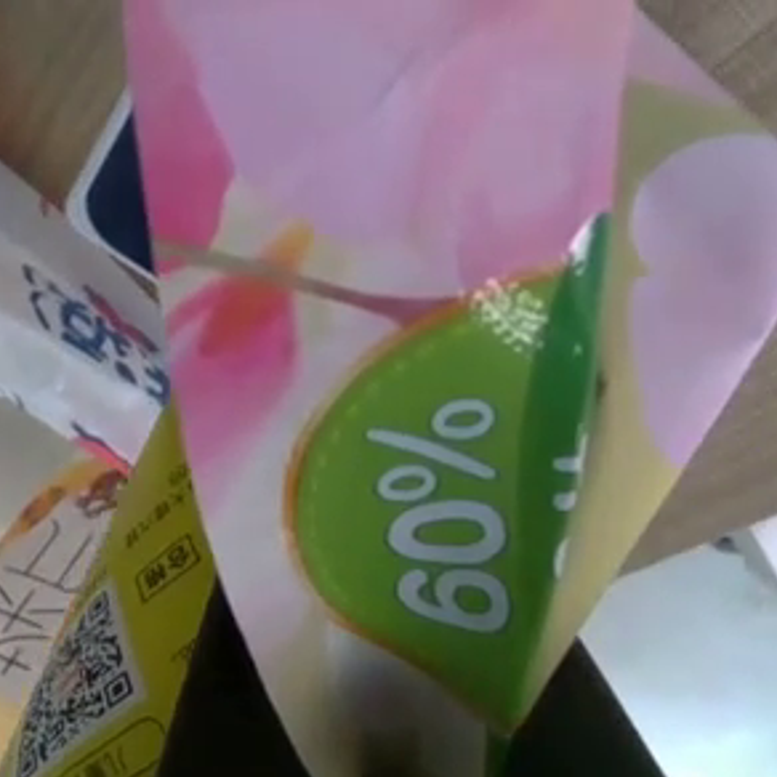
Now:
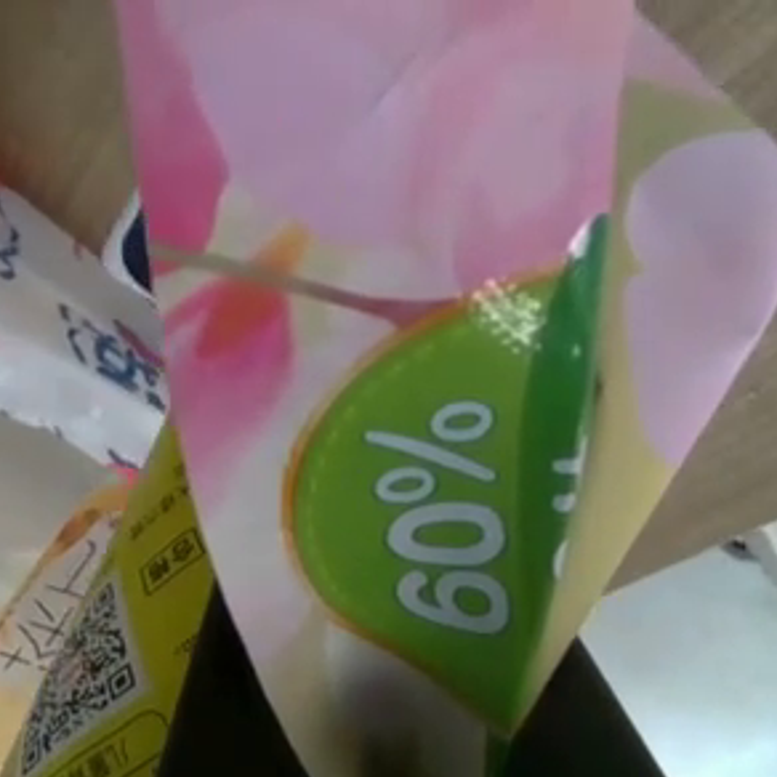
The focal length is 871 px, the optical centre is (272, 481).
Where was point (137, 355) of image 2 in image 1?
[107, 323]
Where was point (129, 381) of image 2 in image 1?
[96, 350]
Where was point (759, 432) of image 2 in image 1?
[768, 419]
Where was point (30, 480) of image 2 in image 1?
out of view
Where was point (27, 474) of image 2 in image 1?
out of view
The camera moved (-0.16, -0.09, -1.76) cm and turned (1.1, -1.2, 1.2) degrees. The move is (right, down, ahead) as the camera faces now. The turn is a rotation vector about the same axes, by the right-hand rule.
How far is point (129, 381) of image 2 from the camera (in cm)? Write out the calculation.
Match in image 1: (96, 350)
Lens distortion: small
Without the rotation = (96, 350) rotated by (-1.1, 1.2, -1.2) degrees = (113, 371)
Parallax in x = 113 - 129 = -16 px
Pixels from centre = 113 - 272 = -159 px
Depth = (focal length · move right - pixels from centre · move ahead) / parallax = (871 · (-0.16) - (-159) · (-1.76)) / (-16) = (-139.36 - 279.84) / (-16) = -419.2 / (-16) = 26.2 cm
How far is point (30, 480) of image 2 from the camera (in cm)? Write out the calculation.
Match in image 1: out of view, so can't triangulate
Estimated depth ≈ 38.7 cm
